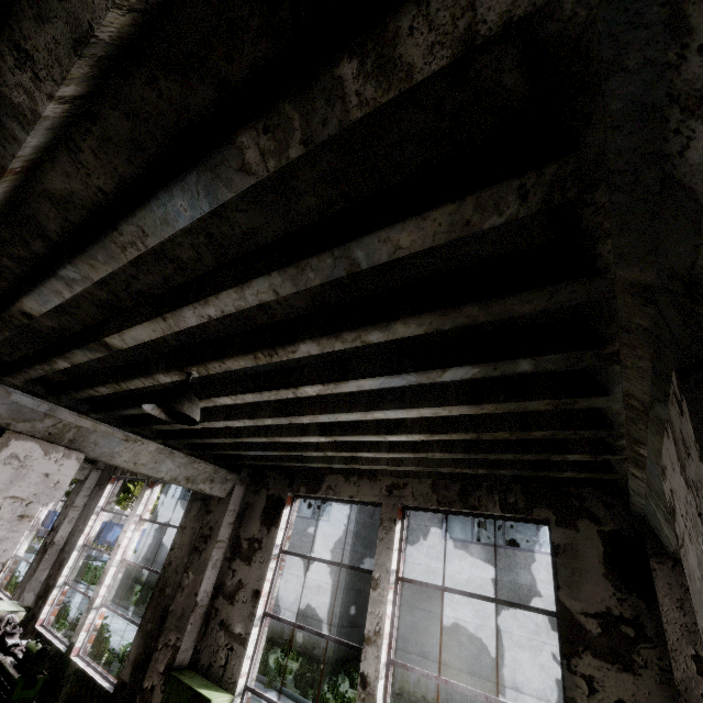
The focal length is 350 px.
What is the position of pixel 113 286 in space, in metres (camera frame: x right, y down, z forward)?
(-1.58, -0.43, 2.33)

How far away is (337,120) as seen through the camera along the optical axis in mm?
1029

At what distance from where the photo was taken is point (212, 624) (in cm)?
512

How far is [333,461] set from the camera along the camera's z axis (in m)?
4.80

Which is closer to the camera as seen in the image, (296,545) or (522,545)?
(296,545)

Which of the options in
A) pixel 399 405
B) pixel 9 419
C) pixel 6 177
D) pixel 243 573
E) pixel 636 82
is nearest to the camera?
pixel 636 82

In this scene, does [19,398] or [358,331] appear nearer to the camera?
[358,331]

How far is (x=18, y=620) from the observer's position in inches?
243

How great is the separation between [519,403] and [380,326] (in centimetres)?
114

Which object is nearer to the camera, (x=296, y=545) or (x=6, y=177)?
(x=6, y=177)

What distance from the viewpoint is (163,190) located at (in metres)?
1.37

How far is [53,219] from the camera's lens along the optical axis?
1879mm

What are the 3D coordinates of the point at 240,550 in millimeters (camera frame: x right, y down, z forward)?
(-1763, 3153, 5559)

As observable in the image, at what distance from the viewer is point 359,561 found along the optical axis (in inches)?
610

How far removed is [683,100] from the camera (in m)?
0.60

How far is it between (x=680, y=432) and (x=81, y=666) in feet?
30.6

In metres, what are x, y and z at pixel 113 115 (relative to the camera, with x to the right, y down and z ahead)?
(-0.90, -0.89, 1.32)

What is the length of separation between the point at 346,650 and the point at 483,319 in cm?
1723

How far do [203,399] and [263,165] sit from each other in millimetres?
2770

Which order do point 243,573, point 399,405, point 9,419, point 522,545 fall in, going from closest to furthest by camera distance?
point 399,405, point 9,419, point 243,573, point 522,545

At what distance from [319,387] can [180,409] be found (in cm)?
103

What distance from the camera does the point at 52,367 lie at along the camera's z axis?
351 cm

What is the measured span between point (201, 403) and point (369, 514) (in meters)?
15.1
